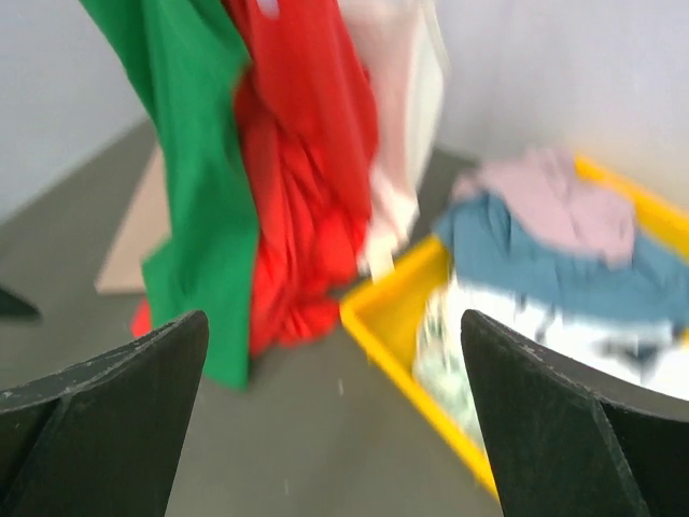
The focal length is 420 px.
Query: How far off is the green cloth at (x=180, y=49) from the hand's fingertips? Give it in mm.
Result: roughly 263 millimetres
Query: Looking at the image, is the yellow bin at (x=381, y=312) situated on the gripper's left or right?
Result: right
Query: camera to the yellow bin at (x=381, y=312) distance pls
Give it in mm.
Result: roughly 476 millimetres
